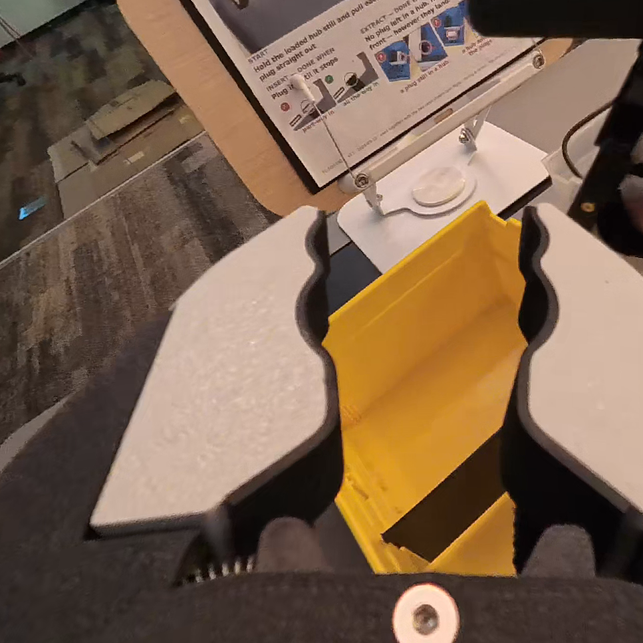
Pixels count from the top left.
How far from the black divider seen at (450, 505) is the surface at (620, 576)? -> Roughly 0.29 meters
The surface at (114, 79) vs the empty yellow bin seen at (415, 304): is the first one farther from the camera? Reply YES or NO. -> YES
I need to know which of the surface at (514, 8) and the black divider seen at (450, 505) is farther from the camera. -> The black divider seen at (450, 505)
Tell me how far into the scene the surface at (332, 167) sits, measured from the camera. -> Roughly 0.43 meters
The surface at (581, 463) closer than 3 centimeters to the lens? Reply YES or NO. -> NO
